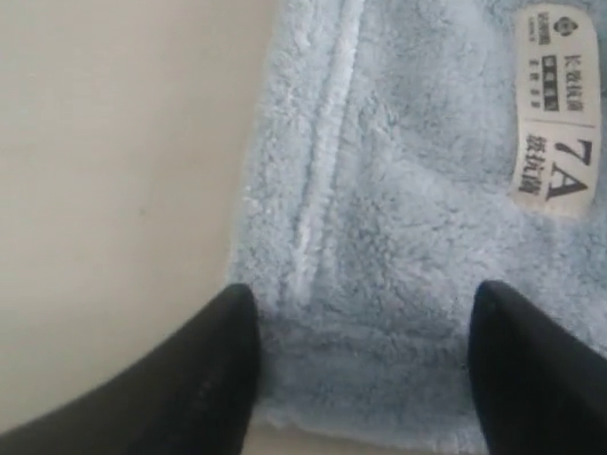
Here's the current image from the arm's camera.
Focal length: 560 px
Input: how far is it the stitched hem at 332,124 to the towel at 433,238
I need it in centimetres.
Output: 3.8 centimetres
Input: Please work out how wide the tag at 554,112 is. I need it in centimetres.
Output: 2.1 centimetres
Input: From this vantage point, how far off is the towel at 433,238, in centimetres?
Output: 13.0 centimetres
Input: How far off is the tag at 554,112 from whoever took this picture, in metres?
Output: 0.142 metres
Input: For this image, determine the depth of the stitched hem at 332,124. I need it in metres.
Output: 0.138 metres
